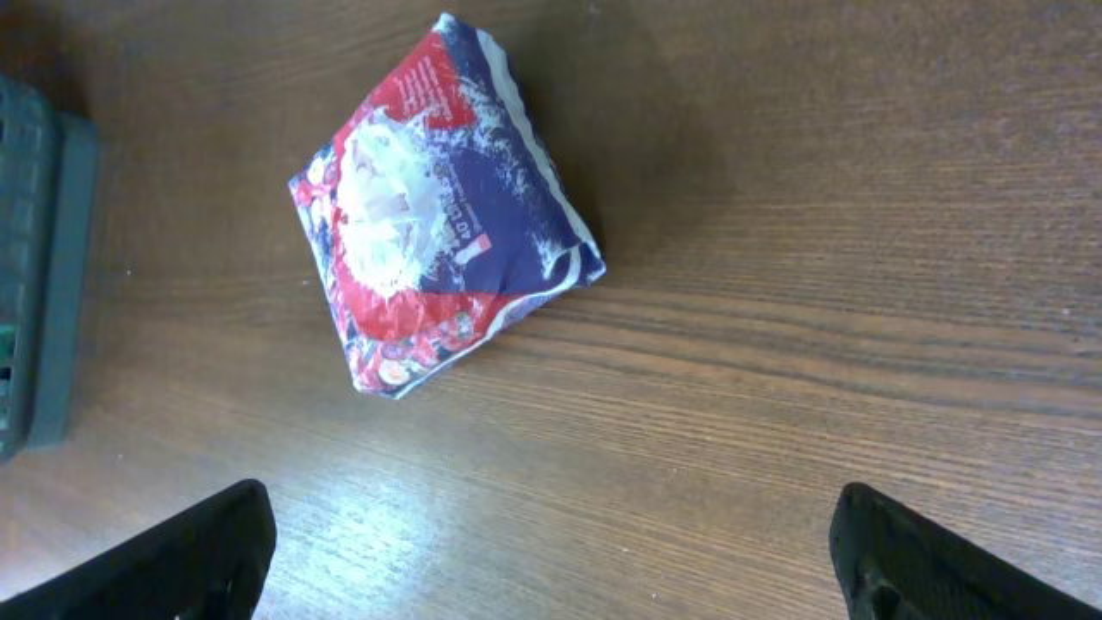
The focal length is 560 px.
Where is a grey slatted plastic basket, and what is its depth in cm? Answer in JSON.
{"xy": [47, 140], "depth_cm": 49.9}
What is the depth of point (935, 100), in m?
0.195
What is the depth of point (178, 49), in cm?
47.8
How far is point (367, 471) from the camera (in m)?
0.324
